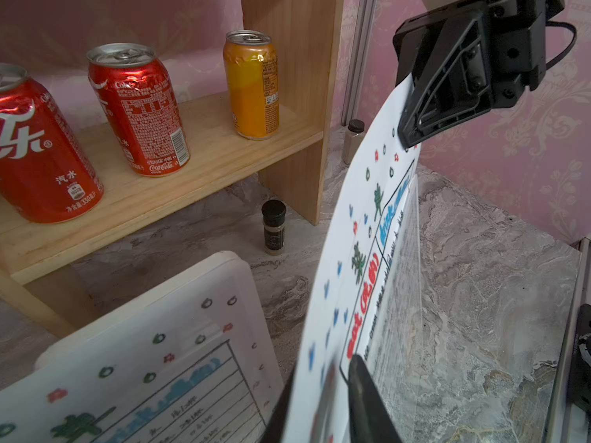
Which way should I jog the tool to line it up with the small dark-capped jar, left or right? Answer: left
What's the approach distance from the fingertips to the small dark-capped jar? Answer: roughly 342 millimetres
